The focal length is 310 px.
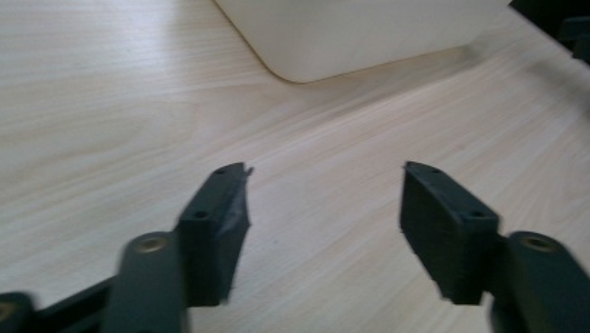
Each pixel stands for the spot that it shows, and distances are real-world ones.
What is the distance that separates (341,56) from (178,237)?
18.3 cm

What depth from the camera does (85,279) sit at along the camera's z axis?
4.80 inches

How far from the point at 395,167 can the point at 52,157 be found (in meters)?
0.19

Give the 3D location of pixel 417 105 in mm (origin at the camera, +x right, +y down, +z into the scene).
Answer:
(100, -50, 254)

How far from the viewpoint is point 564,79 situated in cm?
38.0

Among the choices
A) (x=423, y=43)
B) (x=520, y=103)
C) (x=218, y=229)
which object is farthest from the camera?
(x=520, y=103)

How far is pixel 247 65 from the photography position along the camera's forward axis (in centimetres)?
21.8

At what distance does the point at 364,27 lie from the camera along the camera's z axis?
201mm

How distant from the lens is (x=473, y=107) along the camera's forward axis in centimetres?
27.8

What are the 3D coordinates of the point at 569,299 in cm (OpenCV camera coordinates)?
(4.6, 2.2, 5.1)

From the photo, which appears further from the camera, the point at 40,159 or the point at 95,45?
the point at 95,45

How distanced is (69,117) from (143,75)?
0.05 meters

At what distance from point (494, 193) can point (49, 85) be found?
288 mm

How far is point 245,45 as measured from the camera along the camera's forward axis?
229 millimetres

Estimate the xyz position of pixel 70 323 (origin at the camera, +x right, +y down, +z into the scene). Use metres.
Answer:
(-0.044, 0.031, 0.060)

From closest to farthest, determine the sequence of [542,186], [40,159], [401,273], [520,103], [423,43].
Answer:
[40,159], [401,273], [542,186], [423,43], [520,103]

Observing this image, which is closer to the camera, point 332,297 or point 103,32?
point 332,297

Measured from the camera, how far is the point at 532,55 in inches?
15.53

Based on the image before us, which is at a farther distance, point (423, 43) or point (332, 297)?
point (423, 43)

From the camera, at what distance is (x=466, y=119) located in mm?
265

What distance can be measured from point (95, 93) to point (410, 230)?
0.17 m

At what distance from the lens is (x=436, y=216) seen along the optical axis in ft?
0.26

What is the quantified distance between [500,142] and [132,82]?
0.927ft
